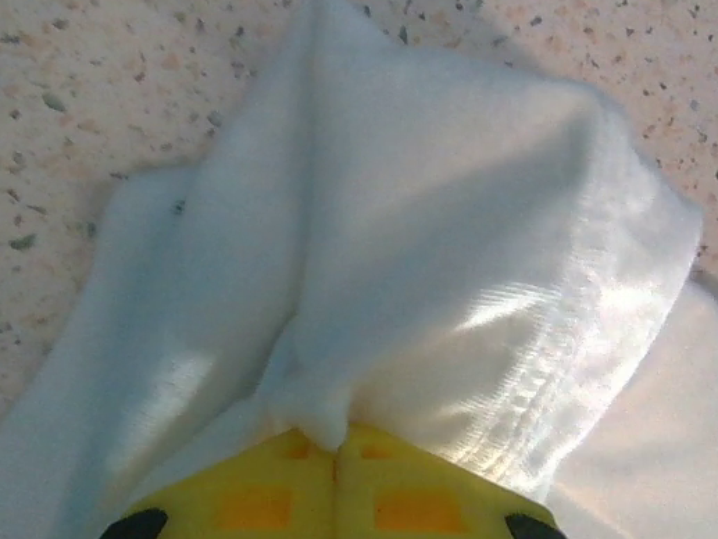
Which is nearer to the camera, would you say: the point at [340, 274] or the point at [535, 56]?
1: the point at [535, 56]
2: the point at [340, 274]
2: the point at [340, 274]

How far back from the lens is the t-shirt seen at [439, 229]?
1: 0.094 meters
2: 0.135 meters
1: 0.094 meters

From where the camera stands, is the point at [579, 493] or the point at [28, 96] closer?
1: the point at [28, 96]
2: the point at [579, 493]
1: the point at [28, 96]

Now find how far the point at [536, 243] is from the t-shirt seen at [439, 229].
0.016 meters

